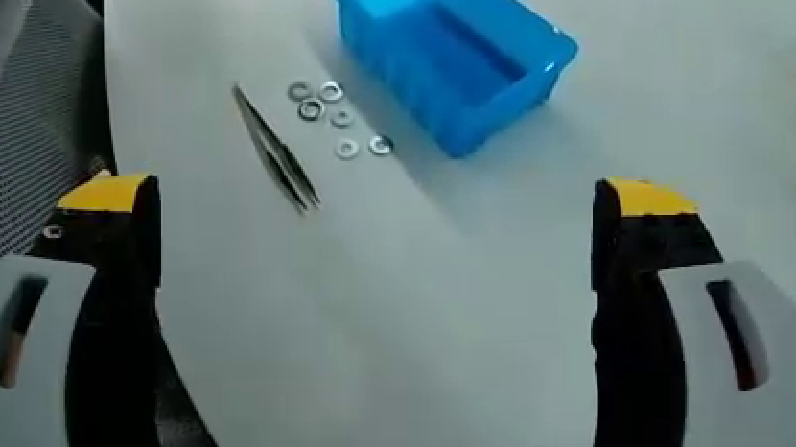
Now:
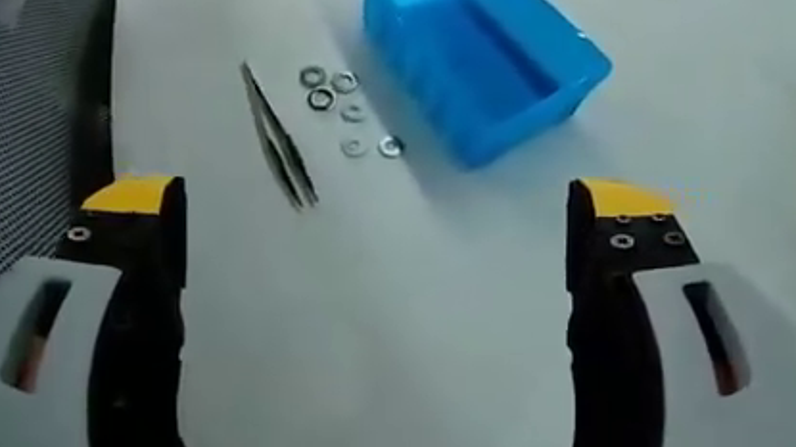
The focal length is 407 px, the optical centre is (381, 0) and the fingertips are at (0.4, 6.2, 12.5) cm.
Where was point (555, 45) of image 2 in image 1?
[525, 38]
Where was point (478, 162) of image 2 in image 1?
[462, 151]
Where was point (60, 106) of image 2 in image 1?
[60, 145]
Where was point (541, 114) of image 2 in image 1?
[516, 100]
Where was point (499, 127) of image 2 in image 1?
[478, 117]
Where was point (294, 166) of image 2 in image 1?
[294, 173]
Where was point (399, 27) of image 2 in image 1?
[376, 37]
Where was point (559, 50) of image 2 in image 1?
[529, 43]
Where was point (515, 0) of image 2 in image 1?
[483, 3]
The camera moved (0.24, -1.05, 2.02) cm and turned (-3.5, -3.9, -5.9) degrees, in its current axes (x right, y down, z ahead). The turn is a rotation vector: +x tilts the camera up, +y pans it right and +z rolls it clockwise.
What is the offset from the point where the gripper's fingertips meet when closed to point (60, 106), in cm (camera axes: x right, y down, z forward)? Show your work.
Same point in image 1: (60, 145)
Lens distortion: too large to triangulate
Depth by eye ≈ 21.9 cm
Right of the camera ≈ -23.2 cm
Down from the camera ≈ 7.7 cm
From the fingertips = (right, down, depth) - fingertips = (-23.2, 7.7, 21.9) - (0.4, 6.2, 12.5) = (-23.6, 1.5, 9.4) cm
Would closing now pinch that exact spot? no
